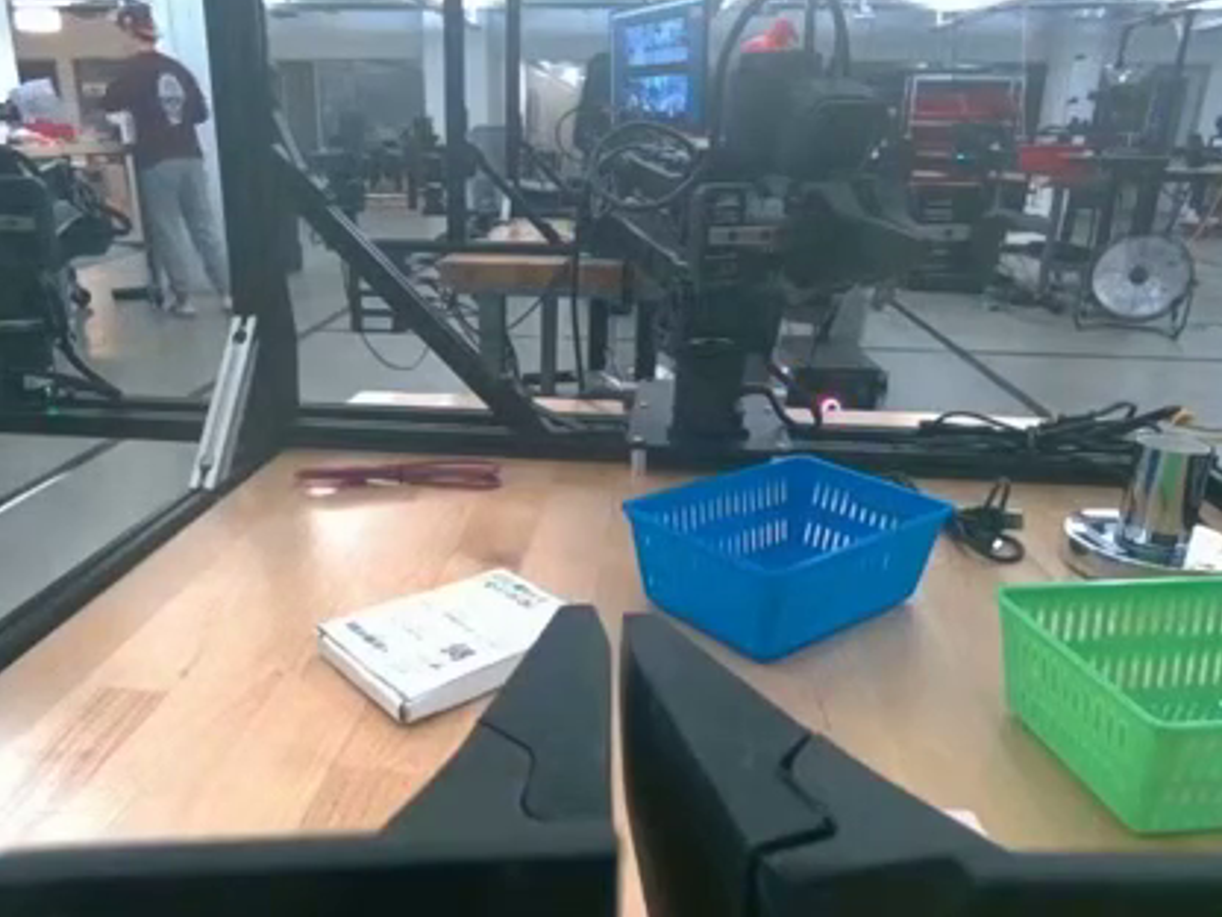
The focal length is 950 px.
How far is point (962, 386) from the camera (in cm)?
352.4
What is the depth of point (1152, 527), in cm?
56.4
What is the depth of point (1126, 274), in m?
4.098
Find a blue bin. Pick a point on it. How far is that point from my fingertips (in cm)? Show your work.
Where the fingertips would meet: at (647, 667), depth ≈ 10.9 cm
Blue bin: at (750, 524), depth ≈ 58.1 cm
Ahead = object depth - fingertip depth = 58.1 - 10.9 = 47.2 cm
Right of the fingertips ≈ 10.9 cm
Down from the fingertips ≈ -0.6 cm
Total distance = √(ahead² + right² + down²) = √(47.2² + 10.9² + (-0.6)²) = 48.4 cm
